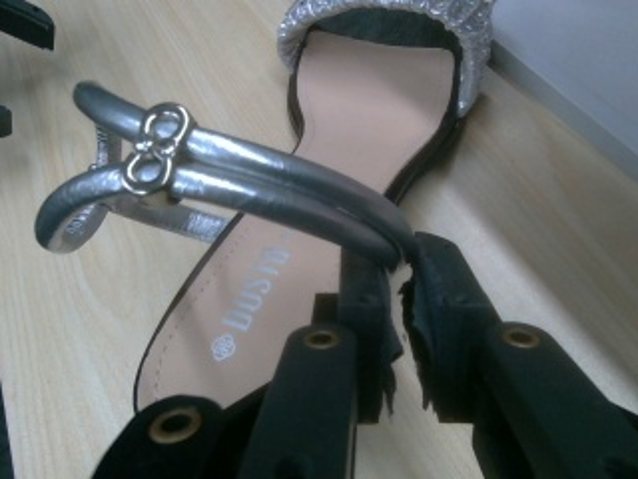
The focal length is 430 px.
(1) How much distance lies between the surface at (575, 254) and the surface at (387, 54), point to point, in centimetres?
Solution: about 12.2 cm
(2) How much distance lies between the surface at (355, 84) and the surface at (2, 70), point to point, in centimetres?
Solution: about 25.7 cm
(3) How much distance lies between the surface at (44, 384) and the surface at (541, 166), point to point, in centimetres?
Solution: about 23.3 cm
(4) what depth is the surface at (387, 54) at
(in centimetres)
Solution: about 20.2 cm
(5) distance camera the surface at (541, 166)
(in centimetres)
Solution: about 17.1 cm
